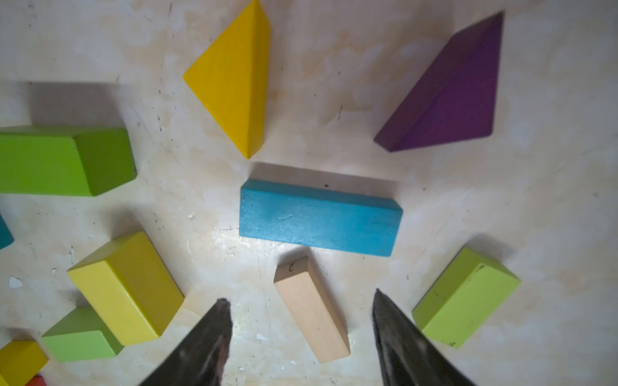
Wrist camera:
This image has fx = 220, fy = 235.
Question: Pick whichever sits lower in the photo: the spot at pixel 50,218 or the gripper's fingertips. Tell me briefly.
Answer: The gripper's fingertips are lower in the photo.

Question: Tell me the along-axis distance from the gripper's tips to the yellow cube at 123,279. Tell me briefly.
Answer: About 1.1 in along the axis.

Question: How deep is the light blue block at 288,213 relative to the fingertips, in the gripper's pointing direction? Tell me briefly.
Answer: Roughly 1.6 in.

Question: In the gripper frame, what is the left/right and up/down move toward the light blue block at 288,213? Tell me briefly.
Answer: It's 0.3 in left and 0.8 in up.

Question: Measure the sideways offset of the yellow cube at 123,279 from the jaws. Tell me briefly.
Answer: 4.2 in left or so.

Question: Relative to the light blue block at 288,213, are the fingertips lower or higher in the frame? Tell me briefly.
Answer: The fingertips are lower in the frame.

